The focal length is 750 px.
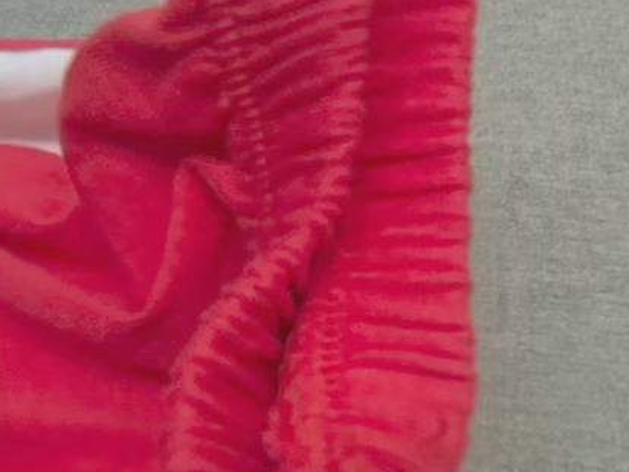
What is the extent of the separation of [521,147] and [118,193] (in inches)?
3.52

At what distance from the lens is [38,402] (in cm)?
11.7

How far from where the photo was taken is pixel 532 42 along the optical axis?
0.615ft

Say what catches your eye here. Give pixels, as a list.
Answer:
- elastic waistband [318,345]

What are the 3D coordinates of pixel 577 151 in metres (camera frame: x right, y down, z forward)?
(0.056, -0.017, 0.163)

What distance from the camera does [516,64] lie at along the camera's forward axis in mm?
182

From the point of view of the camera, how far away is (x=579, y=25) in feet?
0.631

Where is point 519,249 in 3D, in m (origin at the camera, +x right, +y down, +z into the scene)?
(0.039, 0.003, 0.146)

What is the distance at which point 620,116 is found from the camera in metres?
0.170

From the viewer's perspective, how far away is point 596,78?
0.178 m

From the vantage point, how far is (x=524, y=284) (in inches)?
5.55

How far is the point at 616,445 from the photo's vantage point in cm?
12.1
